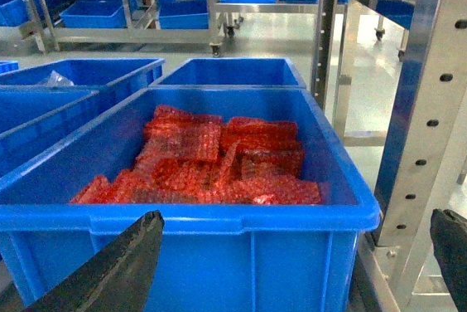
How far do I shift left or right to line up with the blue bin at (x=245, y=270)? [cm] For the blue bin at (x=245, y=270): 2.8 centimeters to the left.
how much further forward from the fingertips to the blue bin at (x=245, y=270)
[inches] It's 4.9 inches.
